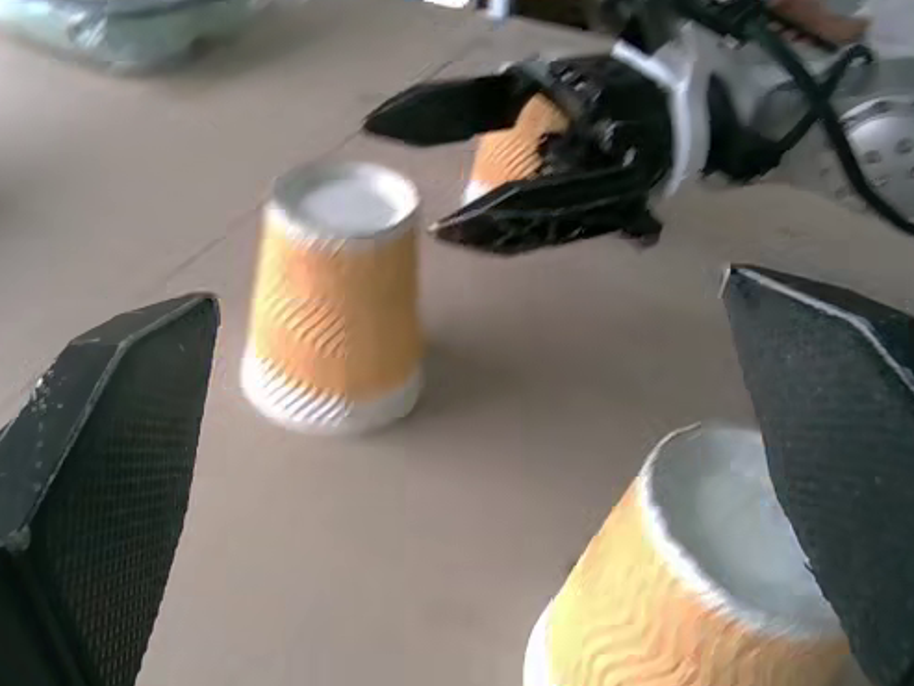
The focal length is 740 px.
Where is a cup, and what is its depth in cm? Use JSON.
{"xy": [332, 360], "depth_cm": 26.2}
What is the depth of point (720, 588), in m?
0.14
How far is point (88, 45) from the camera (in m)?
0.51
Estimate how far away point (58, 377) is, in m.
0.07
